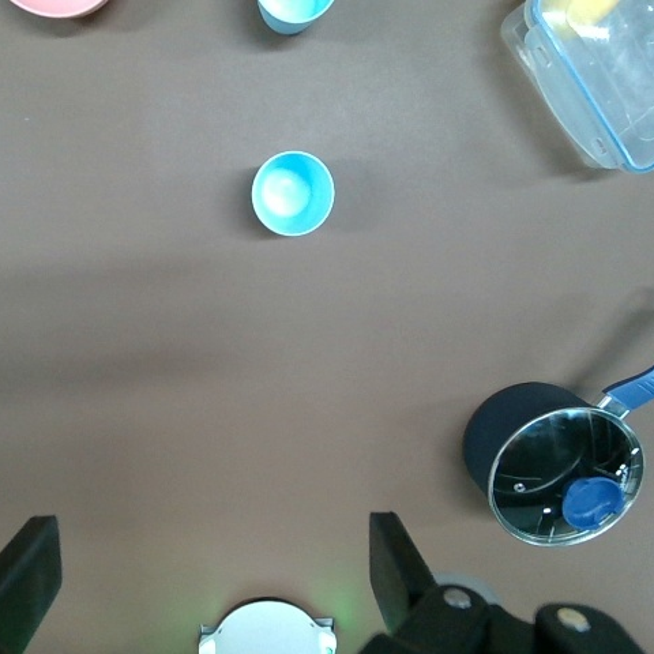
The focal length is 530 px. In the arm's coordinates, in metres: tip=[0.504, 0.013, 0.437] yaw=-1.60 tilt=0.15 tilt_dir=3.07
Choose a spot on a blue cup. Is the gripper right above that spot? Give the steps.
Blue cup: at (292, 191)
Going straight down, the gripper lands at: (240, 278)
Error right in the image ≈ 0.056 m
Error up in the image ≈ 0.094 m
Image right, in the arm's axes = (cos(yaw), sin(yaw)) = (cos(-1.60), sin(-1.60)) = (-0.029, -1.000)
Image up, in the arm's axes = (-sin(yaw), cos(yaw)) = (1.000, -0.029)
Move = error right × image right + error up × image up = 0.056 × (-0.029, -1.000) + 0.094 × (1.000, -0.029) = (0.092, -0.059) m
Target = tip + move = (0.504, 0.013) + (0.092, -0.059) = (0.596, -0.046) m
Length of the move = √(0.092² + (-0.059)²) = 0.109 m
Lined up (within 0.02 m)? 0.109 ≥ 0.02, so no
